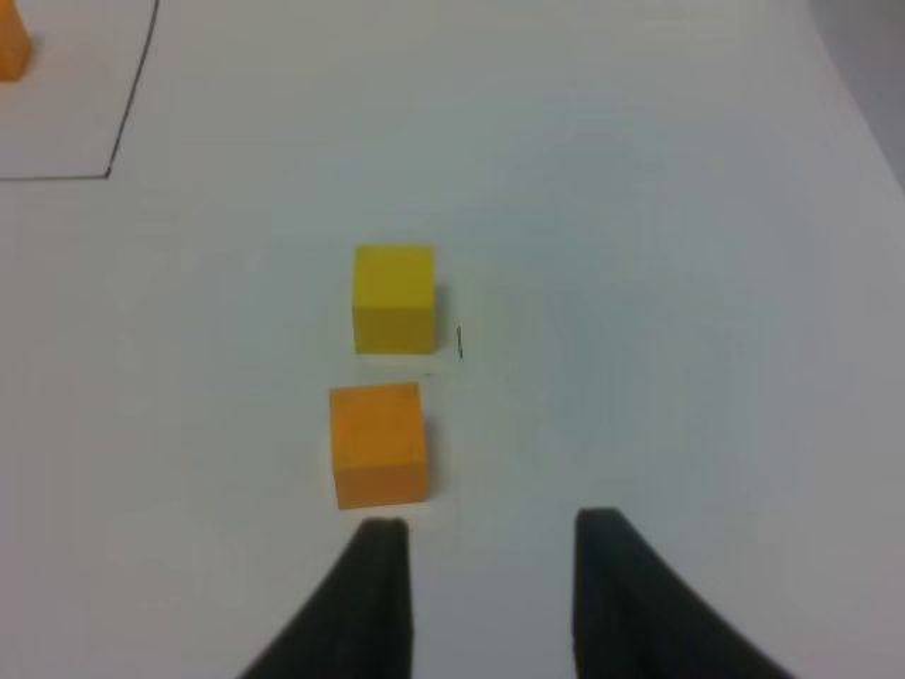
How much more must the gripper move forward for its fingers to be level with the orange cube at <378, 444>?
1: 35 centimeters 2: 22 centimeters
2
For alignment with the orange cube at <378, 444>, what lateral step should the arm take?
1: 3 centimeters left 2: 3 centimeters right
1
